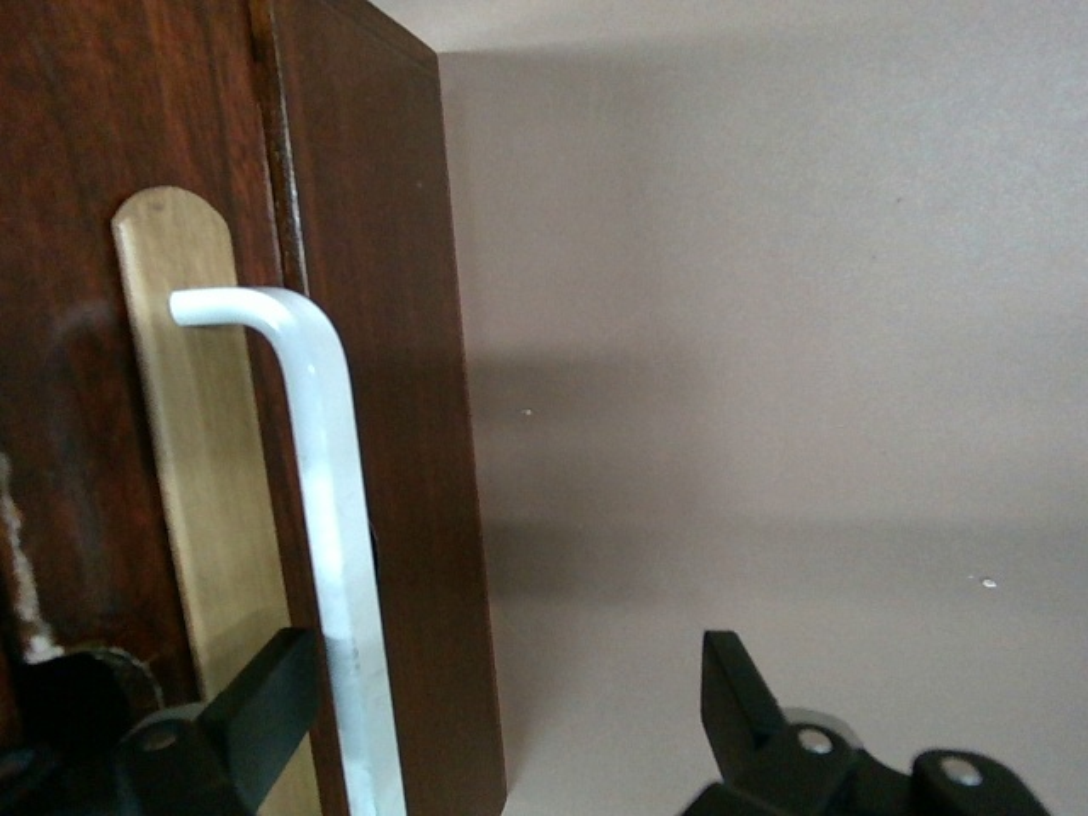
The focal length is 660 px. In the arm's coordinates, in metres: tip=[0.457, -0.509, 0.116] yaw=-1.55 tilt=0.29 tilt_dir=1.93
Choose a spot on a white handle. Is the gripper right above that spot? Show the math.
White handle: at (296, 327)
Spot straight below the gripper: (602, 509)
Gap right in the picture ≈ -0.030 m
Gap up in the picture ≈ 0.085 m
Picture right, in the arm's axes = (cos(yaw), sin(yaw)) = (cos(-1.55), sin(-1.55)) = (0.021, -1.000)
Picture up, in the arm's axes = (-sin(yaw), cos(yaw)) = (1.000, 0.021)
Move = gap right × picture right + gap up × picture up = -0.030 × (0.021, -1.000) + 0.085 × (1.000, 0.021) = (0.084, 0.032) m
Target = tip + move = (0.457, -0.509) + (0.084, 0.032) = (0.541, -0.477) m
Length of the move = √(0.084² + 0.032²) = 0.090 m
Lined up (within 0.02 m)? 0.090 ≥ 0.02, so no
